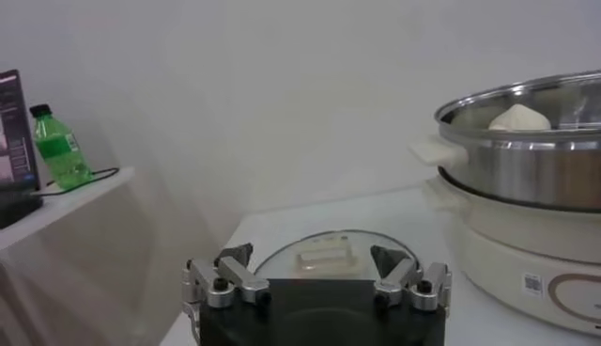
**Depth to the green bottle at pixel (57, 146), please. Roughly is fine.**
roughly 58cm

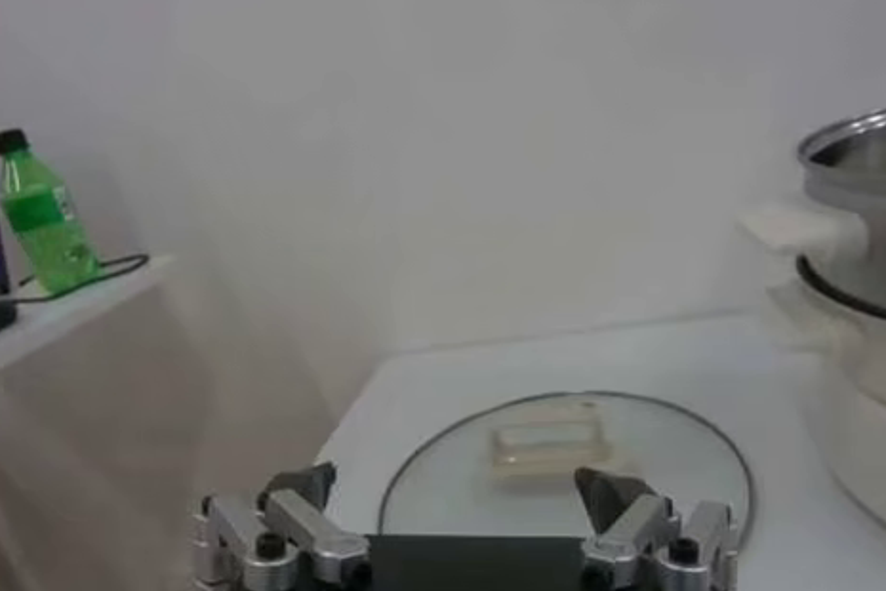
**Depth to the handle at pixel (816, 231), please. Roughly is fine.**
roughly 33cm

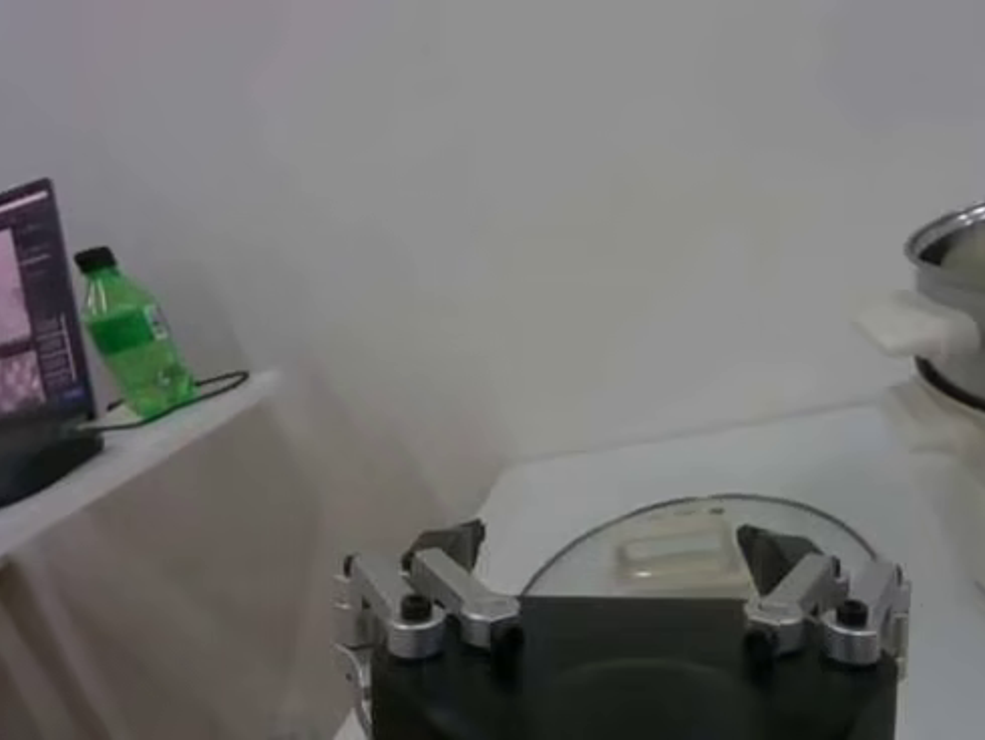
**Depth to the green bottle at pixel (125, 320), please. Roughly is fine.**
roughly 62cm

